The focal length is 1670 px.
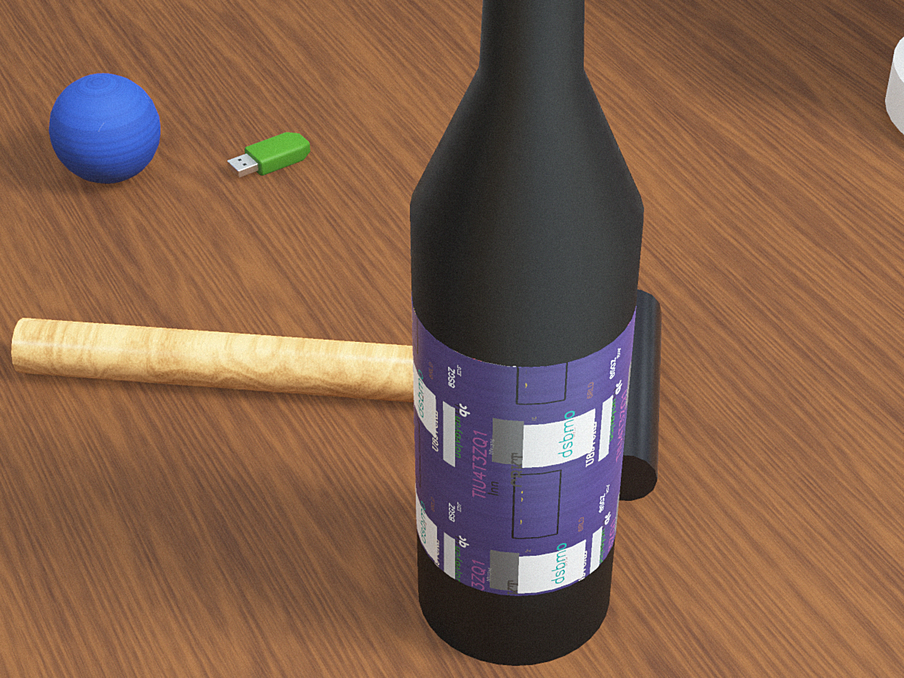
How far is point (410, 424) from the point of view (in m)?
0.73

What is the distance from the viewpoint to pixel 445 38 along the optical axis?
3.253 ft

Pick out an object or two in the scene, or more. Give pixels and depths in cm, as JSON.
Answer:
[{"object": "ball", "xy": [105, 128], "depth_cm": 83.7}]

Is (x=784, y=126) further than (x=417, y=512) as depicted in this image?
Yes

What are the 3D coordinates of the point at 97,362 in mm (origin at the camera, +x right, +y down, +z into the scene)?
(-158, 11, 740)

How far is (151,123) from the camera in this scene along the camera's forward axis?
33.61 inches

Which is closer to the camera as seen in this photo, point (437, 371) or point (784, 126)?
point (437, 371)

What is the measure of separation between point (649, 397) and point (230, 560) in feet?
0.62

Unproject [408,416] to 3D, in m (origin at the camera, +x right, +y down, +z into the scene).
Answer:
(-0.019, 0.034, 0.738)

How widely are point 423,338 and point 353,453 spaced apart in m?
0.18

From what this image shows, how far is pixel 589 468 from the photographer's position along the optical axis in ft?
1.89

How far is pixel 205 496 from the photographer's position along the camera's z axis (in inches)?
27.56

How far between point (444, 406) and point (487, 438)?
0.71 inches

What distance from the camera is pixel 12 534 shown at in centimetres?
68.4

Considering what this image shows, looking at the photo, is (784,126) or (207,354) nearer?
(207,354)

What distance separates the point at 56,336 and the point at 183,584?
145mm

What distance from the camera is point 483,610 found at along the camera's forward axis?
614mm

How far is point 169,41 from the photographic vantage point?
98.9cm
